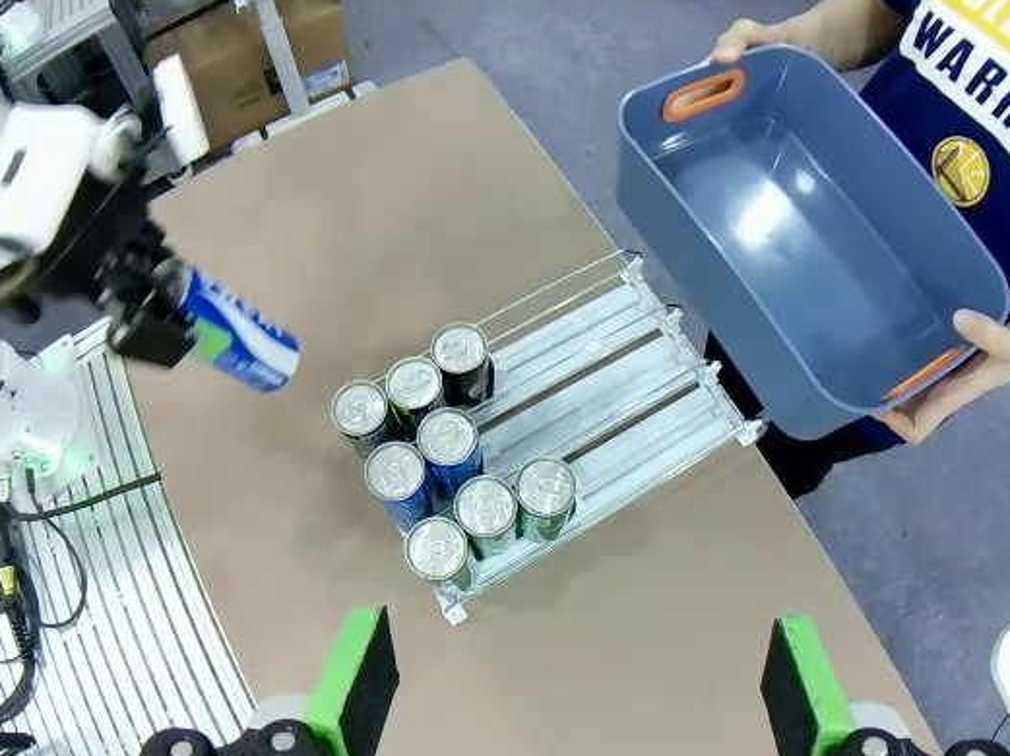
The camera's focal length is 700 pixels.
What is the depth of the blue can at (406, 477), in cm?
58.8
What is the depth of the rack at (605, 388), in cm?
78.5
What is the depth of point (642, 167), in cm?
49.1
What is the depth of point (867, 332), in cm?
54.0
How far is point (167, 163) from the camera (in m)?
1.71
